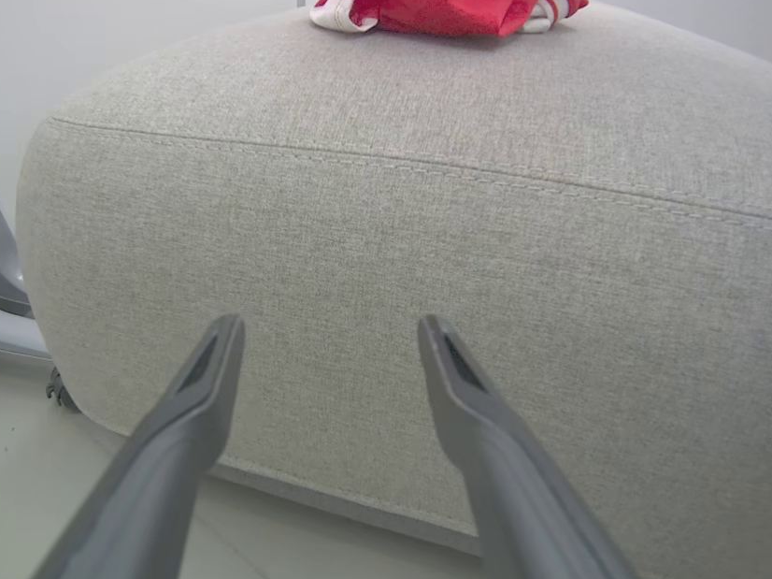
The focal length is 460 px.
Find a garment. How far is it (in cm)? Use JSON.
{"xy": [500, 5], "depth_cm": 25.1}
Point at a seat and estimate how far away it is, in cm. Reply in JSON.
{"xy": [592, 187], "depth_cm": 18.5}
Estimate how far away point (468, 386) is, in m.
0.08
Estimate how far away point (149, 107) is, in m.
0.24
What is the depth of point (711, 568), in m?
0.23
